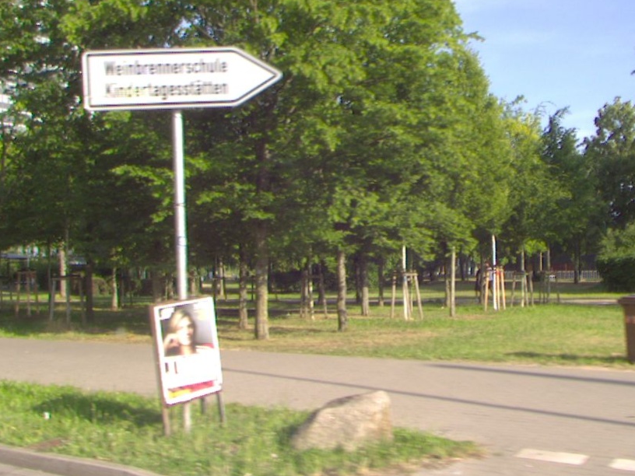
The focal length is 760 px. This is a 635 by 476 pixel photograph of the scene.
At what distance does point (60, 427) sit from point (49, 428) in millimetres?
100

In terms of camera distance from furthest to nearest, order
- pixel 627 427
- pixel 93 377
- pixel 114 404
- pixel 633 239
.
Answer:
pixel 633 239
pixel 93 377
pixel 114 404
pixel 627 427

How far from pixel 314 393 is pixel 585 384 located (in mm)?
3165

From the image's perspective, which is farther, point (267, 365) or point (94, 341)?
point (94, 341)

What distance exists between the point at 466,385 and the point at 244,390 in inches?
105

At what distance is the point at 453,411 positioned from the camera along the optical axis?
25.1 feet

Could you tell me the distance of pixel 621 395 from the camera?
806cm

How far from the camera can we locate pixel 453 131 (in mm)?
13057

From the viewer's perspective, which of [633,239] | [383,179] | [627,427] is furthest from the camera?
[633,239]

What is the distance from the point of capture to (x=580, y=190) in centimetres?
2942

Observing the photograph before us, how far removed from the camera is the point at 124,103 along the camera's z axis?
6986 mm

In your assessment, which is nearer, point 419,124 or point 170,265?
point 419,124

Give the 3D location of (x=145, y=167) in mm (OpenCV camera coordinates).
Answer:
(-3362, -1319, 15300)

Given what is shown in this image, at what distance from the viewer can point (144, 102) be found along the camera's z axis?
6987 millimetres

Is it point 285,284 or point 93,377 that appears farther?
point 285,284

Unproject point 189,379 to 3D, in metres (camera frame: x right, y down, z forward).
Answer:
(-1.15, 1.24, 6.94)

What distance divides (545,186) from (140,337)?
63.3 feet

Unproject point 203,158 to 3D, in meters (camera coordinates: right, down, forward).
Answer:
(-2.13, -1.43, 14.67)

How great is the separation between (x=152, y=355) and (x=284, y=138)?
433cm

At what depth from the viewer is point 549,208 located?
86.2 feet

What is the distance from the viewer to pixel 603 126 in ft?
164

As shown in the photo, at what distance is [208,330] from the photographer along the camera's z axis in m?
7.08

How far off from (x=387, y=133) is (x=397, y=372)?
17.2 ft
